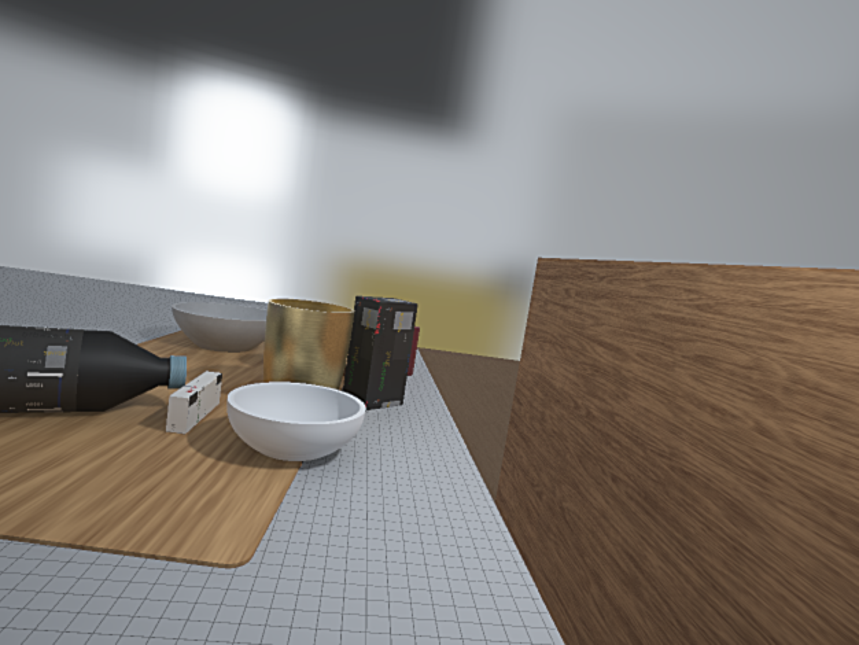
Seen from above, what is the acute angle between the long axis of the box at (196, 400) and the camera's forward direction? Roughly 6 deg.
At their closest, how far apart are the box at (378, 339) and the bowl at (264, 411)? Roughly 8.5 centimeters.
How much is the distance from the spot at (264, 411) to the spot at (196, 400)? Roughly 5.6 centimeters.
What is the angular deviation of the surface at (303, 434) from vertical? Roughly 9 deg.
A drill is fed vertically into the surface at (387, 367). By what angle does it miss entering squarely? Roughly 90 deg.
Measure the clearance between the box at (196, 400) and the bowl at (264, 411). Roughly 3.2 centimeters.
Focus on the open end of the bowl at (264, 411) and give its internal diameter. Roughly 10.2 centimeters.
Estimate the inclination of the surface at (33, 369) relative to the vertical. Roughly 14 deg.
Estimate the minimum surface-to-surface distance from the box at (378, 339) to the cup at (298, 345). Roughly 1.2 centimeters.
